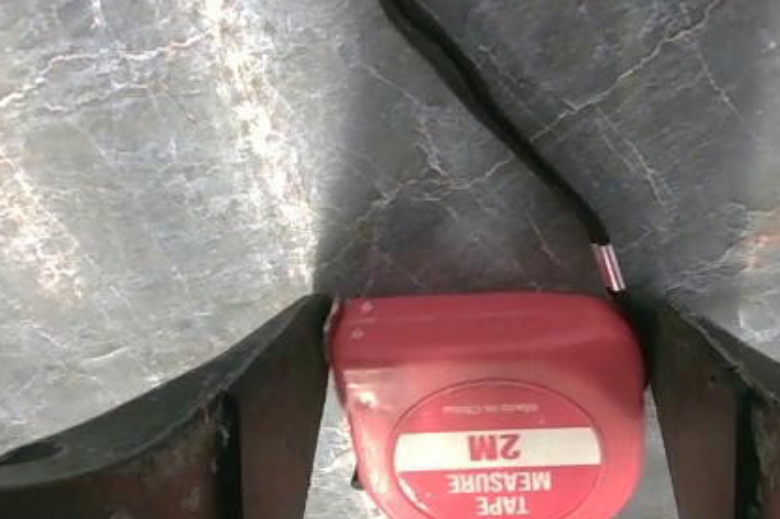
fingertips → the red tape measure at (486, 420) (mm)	22
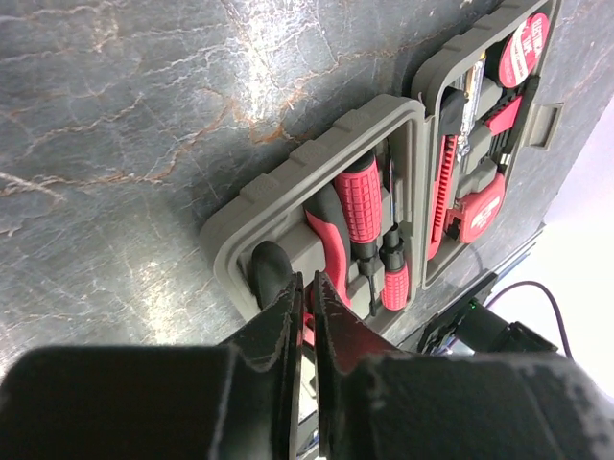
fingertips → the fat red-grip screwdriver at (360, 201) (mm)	52
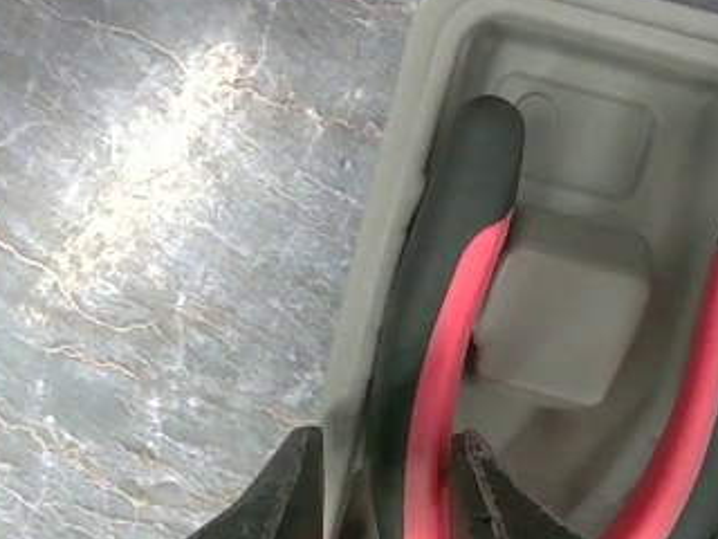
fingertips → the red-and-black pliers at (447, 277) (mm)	32
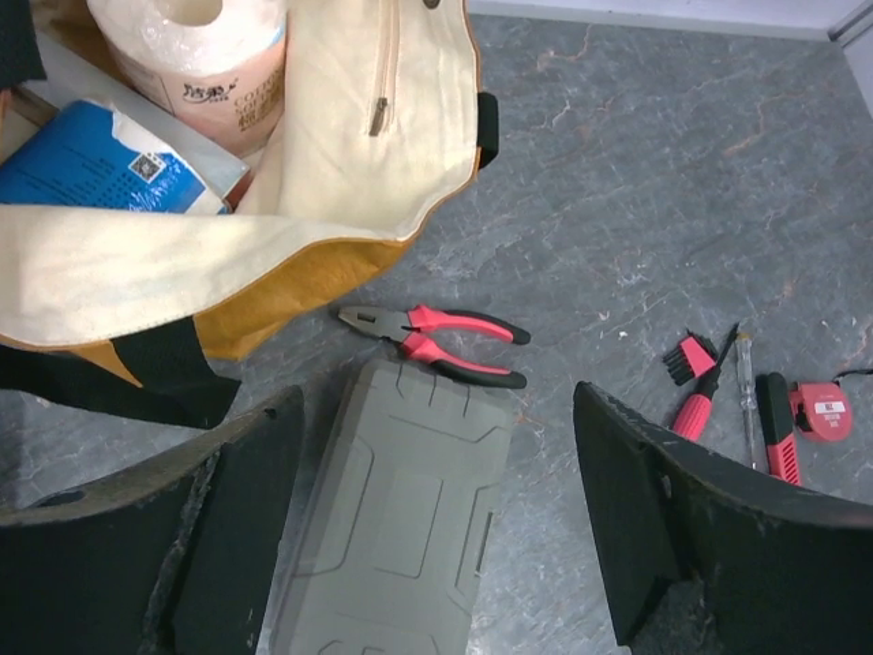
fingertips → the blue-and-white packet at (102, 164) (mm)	253
